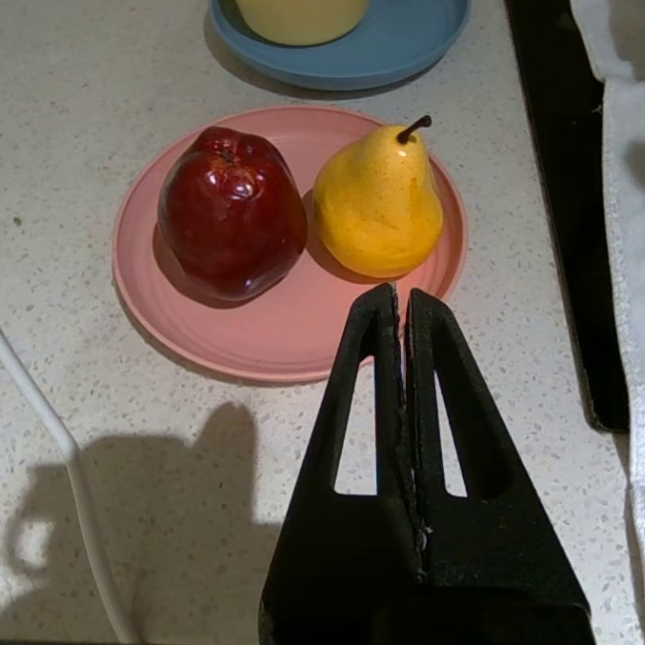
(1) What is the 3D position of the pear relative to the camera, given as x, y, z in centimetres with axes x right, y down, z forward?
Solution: (2.2, -6.3, 29.6)
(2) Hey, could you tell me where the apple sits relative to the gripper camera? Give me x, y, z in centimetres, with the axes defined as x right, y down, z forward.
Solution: (-4.5, -5.5, 27.9)
